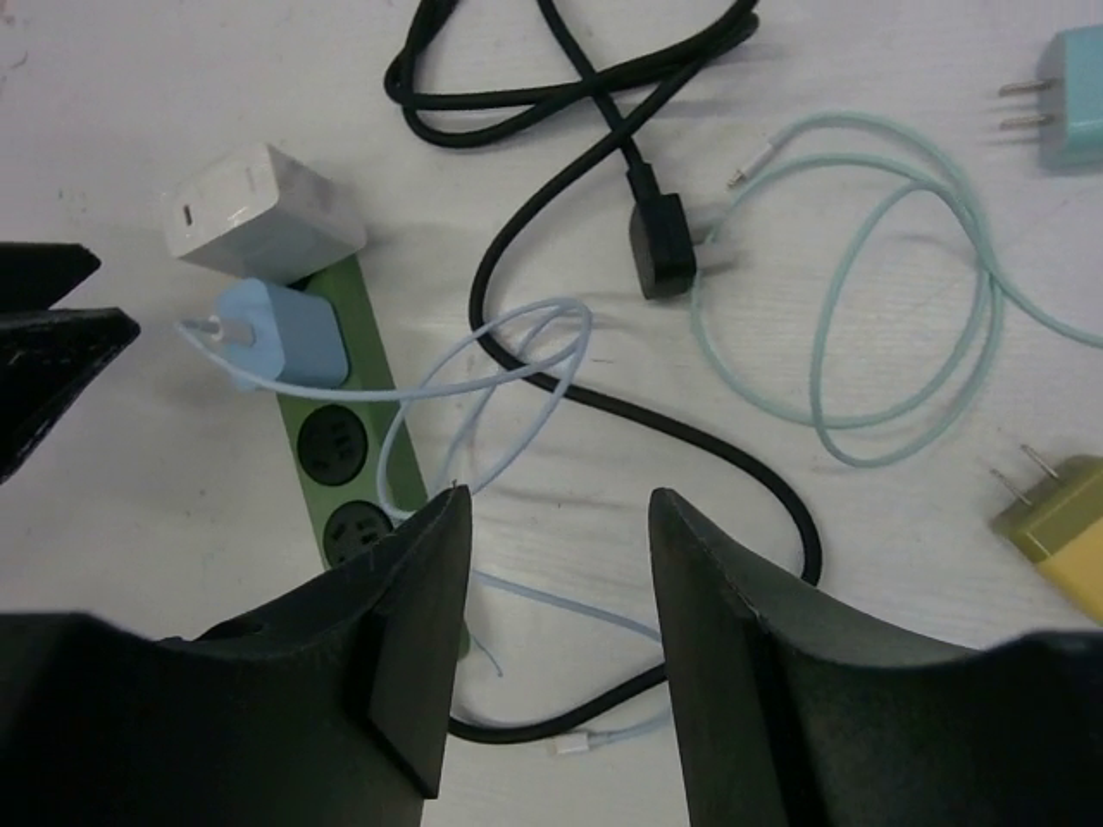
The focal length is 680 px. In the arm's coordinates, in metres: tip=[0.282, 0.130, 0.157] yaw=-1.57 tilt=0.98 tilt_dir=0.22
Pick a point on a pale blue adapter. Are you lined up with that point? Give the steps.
Pale blue adapter: pixel (278, 331)
Spot straight below the gripper: (671, 489)
Offset right in the image ≈ -0.137 m
Offset up in the image ≈ 0.062 m
Image right, in the arm's axes = (cos(yaw), sin(yaw)) = (cos(-1.57), sin(-1.57)) = (0.001, -1.000)
Image up, in the arm's axes = (-sin(yaw), cos(yaw)) = (1.000, 0.001)
Move = offset right * image right + offset up * image up = -0.137 * (0.001, -1.000) + 0.062 * (1.000, 0.001) = (0.062, 0.137) m
Goal = tip + move = (0.282, 0.130) + (0.062, 0.137) = (0.344, 0.267) m
Length of the move = sqrt(0.062^2 + 0.137^2) = 0.150 m
Lined up (within 0.02 m)? 0.150 >= 0.02, so no
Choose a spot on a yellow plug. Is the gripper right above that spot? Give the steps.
Yellow plug: pixel (1052, 521)
Spot straight below the gripper: (671, 489)
Offset right in the image ≈ 0.130 m
Offset up in the image ≈ -0.009 m
Image right, in the arm's axes = (cos(yaw), sin(yaw)) = (cos(-1.57), sin(-1.57)) = (0.001, -1.000)
Image up, in the arm's axes = (-sin(yaw), cos(yaw)) = (1.000, 0.001)
Move = offset right * image right + offset up * image up = 0.130 * (0.001, -1.000) + (-0.009) * (1.000, 0.001) = (-0.009, -0.130) m
Goal = tip + move = (0.282, 0.130) + (-0.009, -0.130) = (0.273, 0.000) m
Length of the move = sqrt((-0.009)^2 + (-0.130)^2) = 0.130 m
Lined up (within 0.02 m)? 0.130 >= 0.02, so no
